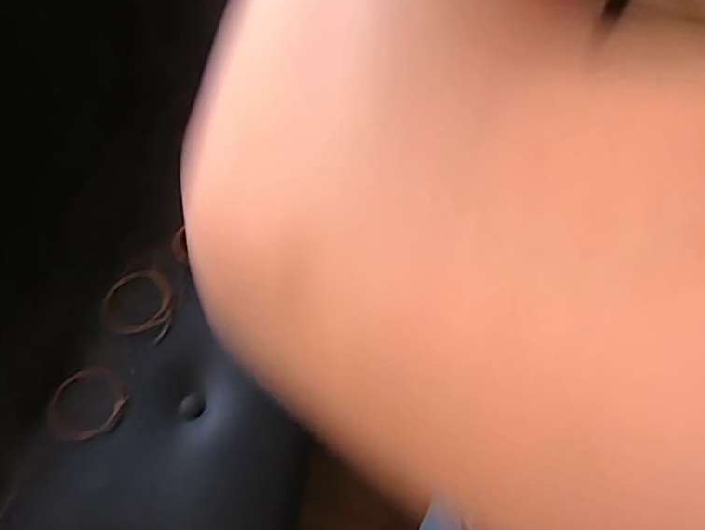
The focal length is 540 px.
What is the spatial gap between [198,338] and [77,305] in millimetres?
126

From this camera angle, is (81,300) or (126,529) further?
(81,300)

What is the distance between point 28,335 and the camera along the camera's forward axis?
1.597 feet

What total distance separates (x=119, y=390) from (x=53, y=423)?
0.06 m

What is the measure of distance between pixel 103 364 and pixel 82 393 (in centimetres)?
2.8

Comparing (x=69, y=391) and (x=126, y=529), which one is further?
(x=69, y=391)

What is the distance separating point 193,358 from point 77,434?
0.11 m

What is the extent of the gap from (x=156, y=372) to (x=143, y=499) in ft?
0.34

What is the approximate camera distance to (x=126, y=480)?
0.43 metres

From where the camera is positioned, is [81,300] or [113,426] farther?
[81,300]

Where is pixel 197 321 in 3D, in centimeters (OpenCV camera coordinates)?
(-14.1, 5.1, 48.5)

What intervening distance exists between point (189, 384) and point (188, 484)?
0.269 ft

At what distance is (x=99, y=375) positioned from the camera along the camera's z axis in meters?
0.47

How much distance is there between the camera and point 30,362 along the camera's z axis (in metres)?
0.48

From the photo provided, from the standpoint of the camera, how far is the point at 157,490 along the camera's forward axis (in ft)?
1.43

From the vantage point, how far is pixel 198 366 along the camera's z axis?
47.6 centimetres

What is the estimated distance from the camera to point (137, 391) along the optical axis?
18.13 inches

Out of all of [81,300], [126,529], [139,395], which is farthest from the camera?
[81,300]

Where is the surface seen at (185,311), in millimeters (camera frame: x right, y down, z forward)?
(-153, 42, 488)

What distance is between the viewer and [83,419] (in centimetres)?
45.1

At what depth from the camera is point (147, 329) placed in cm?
47.8

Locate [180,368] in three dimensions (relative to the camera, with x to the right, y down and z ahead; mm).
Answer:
(-152, 92, 473)

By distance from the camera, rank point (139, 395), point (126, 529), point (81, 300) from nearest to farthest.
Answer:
point (126, 529) → point (139, 395) → point (81, 300)
